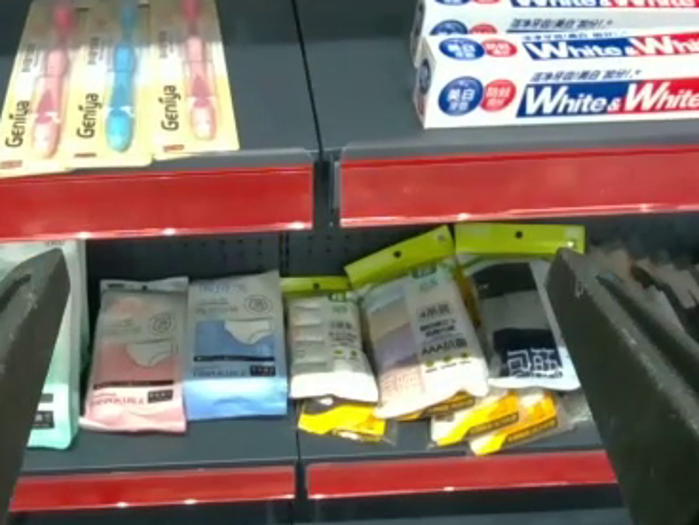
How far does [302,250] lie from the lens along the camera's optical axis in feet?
2.599

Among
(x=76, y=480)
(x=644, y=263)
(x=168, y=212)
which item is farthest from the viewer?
(x=644, y=263)

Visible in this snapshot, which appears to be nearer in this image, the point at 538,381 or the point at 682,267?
the point at 538,381

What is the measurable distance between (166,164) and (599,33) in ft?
0.881

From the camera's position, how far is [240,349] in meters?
0.702

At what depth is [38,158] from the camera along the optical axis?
1.139 feet

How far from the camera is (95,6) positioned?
0.489m

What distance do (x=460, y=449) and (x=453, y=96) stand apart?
17.40 inches

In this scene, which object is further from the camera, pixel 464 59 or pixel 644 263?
pixel 644 263

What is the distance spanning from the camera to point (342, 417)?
693mm

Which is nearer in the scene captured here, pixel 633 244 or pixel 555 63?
pixel 555 63

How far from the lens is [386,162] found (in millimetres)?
373

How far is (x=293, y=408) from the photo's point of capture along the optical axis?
2.308 feet

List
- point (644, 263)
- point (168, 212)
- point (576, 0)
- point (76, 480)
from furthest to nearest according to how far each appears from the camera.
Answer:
point (644, 263) → point (76, 480) → point (576, 0) → point (168, 212)

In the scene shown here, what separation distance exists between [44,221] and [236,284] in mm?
415

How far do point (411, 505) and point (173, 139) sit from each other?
32.43 inches

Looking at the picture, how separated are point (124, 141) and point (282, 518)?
0.789 m

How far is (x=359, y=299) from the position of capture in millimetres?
778

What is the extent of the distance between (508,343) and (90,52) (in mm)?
493

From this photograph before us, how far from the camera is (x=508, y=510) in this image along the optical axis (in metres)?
1.037

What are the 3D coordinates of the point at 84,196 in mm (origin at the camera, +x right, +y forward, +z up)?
(-153, 347, 38)

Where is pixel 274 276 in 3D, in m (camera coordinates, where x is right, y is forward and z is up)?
(-0.096, 0.780, -0.019)

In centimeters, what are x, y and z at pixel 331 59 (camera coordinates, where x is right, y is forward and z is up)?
(-1.5, 45.1, 14.2)
